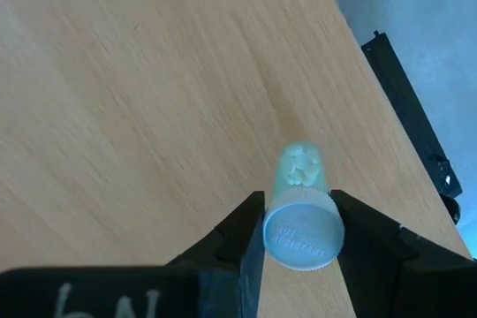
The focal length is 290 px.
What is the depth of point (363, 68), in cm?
14.7
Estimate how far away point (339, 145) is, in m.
0.15
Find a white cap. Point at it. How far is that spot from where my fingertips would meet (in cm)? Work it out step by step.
Where the fingertips would meet: pixel (294, 207), depth ≈ 10.9 cm
White cap: pixel (302, 225), depth ≈ 8.5 cm
Ahead = object depth − fingertip depth = 8.5 − 10.9 = -2.4 cm
Right of the fingertips ≈ 0.0 cm
Down from the fingertips ≈ 0.1 cm
Straight-line distance = √(ahead² + right² + down²) = √((-2.4)² + 0.0² + 0.1²) = 2.4 cm
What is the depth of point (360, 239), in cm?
7.7
